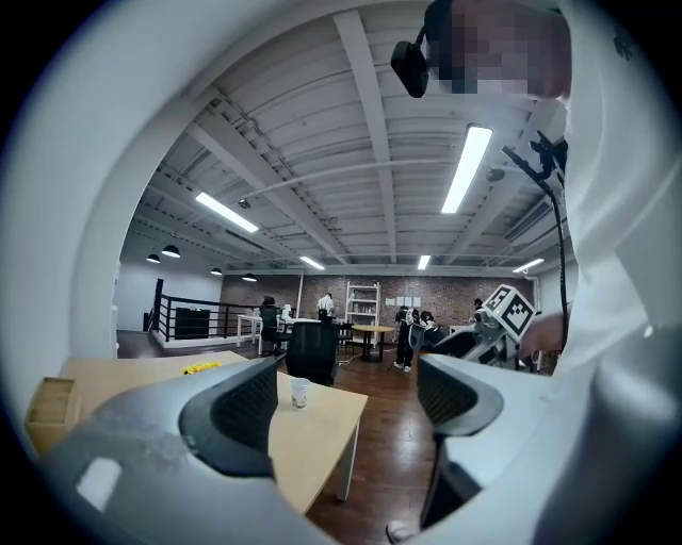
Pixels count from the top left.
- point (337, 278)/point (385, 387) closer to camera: Point (385, 387).
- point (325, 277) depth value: 18.1 ft.
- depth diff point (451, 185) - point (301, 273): -13.8 ft.
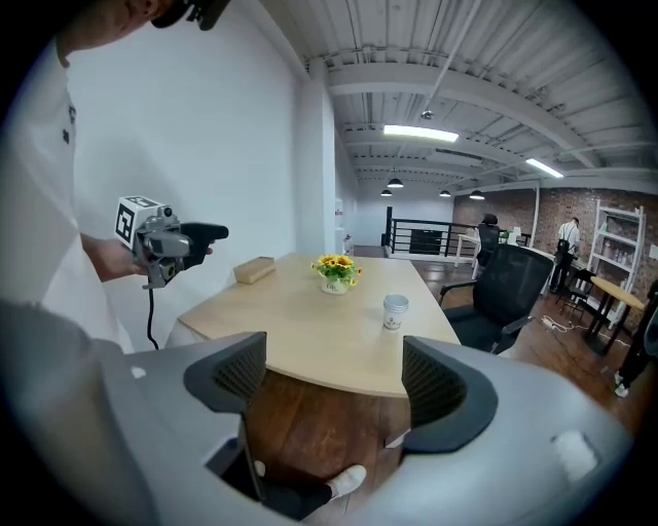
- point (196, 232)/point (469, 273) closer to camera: Point (196, 232).
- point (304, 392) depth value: 2.7 ft.
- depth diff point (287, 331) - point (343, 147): -10.1 ft.
